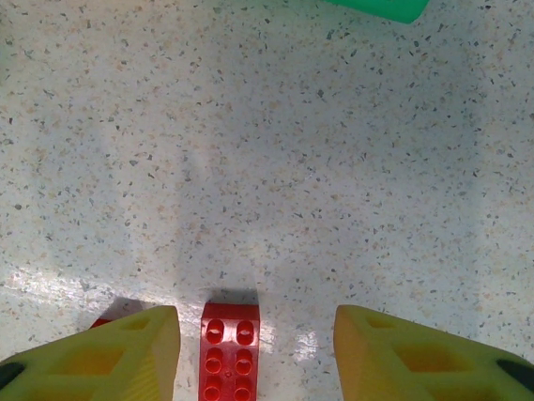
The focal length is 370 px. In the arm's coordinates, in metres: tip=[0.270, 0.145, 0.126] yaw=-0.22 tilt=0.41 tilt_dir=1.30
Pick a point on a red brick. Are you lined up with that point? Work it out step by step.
Red brick: at (232, 354)
Where the gripper would land: (251, 238)
Offset right in the picture ~ -0.011 m
Offset up in the picture ~ -0.060 m
Picture right, in the arm's axes = (cos(yaw), sin(yaw)) = (cos(-0.22), sin(-0.22)) = (0.976, -0.218)
Picture up, in the arm's axes = (-sin(yaw), cos(yaw)) = (0.218, 0.976)
Move = offset right * picture right + offset up * picture up = -0.011 * (0.976, -0.218) + (-0.060) * (0.218, 0.976) = (-0.024, -0.056) m
New position = tip + move = (0.270, 0.145) + (-0.024, -0.056) = (0.246, 0.089) m
Length of the move = sqrt((-0.024)**2 + (-0.056)**2) = 0.061 m
Lined up (within 0.02 m)? 0.061 >= 0.02, so no
